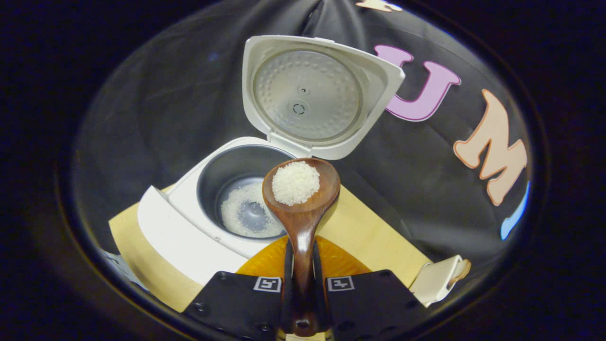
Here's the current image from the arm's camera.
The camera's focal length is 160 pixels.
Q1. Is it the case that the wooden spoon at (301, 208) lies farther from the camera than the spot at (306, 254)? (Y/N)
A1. Y

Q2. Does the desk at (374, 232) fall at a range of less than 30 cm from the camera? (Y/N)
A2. N

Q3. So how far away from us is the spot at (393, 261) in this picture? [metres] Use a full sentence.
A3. Seen from the camera, the spot at (393, 261) lies at a depth of 0.325 m.

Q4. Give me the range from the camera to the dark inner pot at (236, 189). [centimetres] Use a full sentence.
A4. The z-distance from the camera to the dark inner pot at (236, 189) is 32.2 cm.

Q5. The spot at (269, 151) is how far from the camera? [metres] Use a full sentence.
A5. In this image, the depth of the spot at (269, 151) is roughly 0.304 m.

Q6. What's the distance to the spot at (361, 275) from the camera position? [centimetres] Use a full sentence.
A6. Measured from the camera, the spot at (361, 275) is 6.3 cm away.

